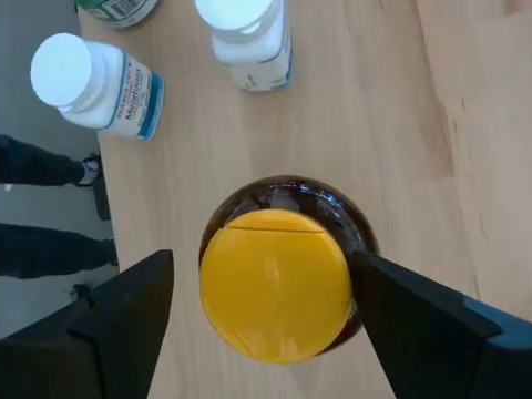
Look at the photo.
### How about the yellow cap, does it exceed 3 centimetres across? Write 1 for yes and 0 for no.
1

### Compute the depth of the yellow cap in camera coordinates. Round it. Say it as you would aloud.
ten centimetres

